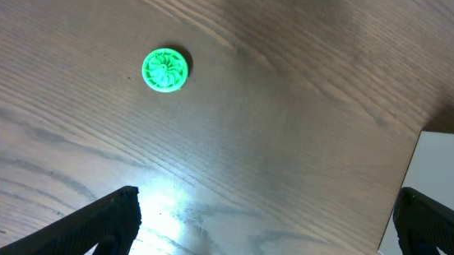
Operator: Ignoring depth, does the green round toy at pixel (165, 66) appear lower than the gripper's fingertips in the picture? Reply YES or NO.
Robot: NO
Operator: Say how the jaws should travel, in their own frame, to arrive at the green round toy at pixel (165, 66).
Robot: 4.5 inches to the left, then 0.9 inches down, then 9.1 inches forward
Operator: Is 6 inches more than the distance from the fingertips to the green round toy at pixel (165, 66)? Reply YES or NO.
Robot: NO
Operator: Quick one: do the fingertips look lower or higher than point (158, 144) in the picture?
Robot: lower
